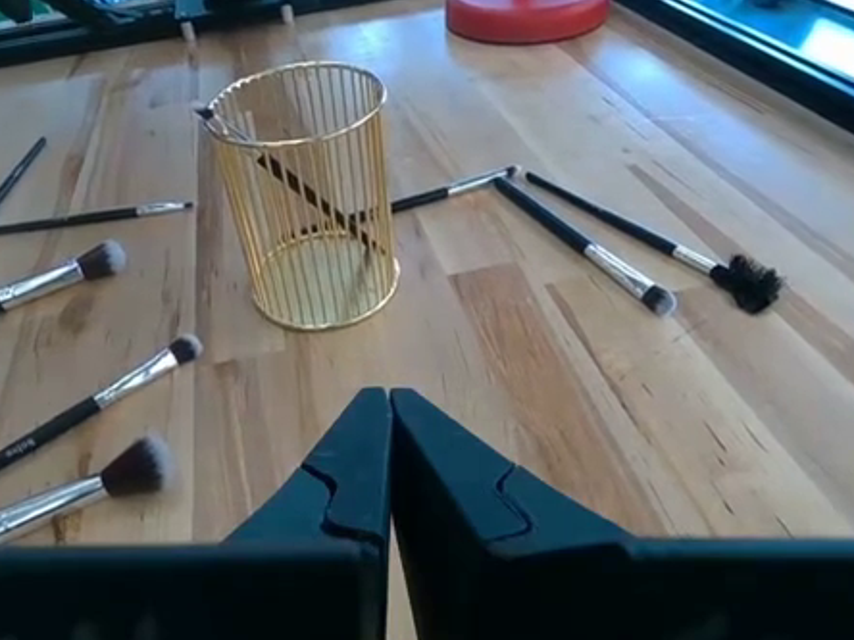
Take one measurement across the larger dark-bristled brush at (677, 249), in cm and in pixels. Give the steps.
Real span: about 15.6 cm
Opposite edges: (525, 173), (776, 299)
Span in pixels = sqrt((776 - 525)^2 + (299 - 173)^2) = 281 px
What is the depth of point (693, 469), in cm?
23.1
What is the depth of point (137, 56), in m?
0.66
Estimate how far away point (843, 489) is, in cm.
21.8
